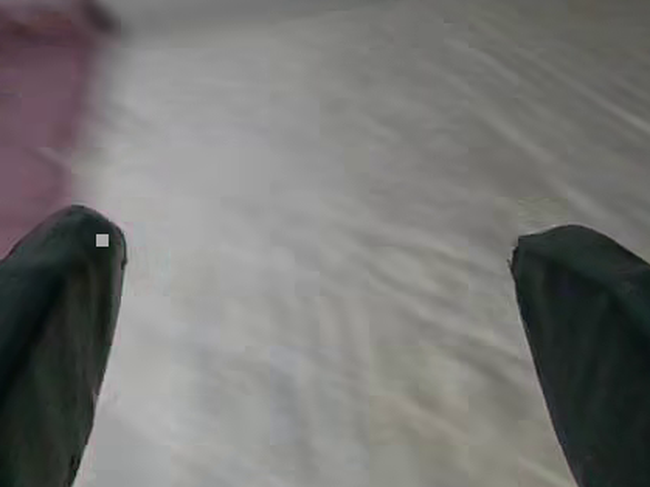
> Find the distance between point (217, 386) and the camera. Tell me briefly.
The depth is 22.5 inches.
> need distance point (210, 396) to point (456, 304)
Tell me briefly.
About 10.0 inches.
> In this photo, does point (48, 293) lie less than 1.2 inches from the point the shot was taken from? (yes/no)
no
